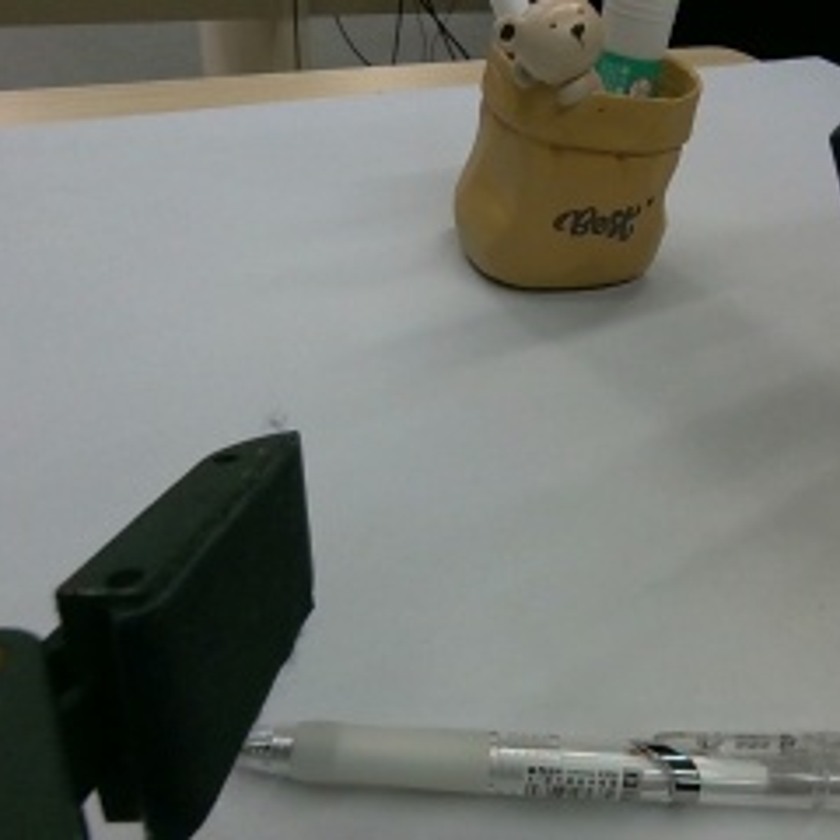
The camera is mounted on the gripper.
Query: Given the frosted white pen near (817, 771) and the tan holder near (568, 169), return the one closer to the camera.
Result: frosted white pen
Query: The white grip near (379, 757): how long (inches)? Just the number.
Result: 1.5
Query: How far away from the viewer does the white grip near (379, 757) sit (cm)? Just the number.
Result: 15.0
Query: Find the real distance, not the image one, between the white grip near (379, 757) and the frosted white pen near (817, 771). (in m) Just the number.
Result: 0.091
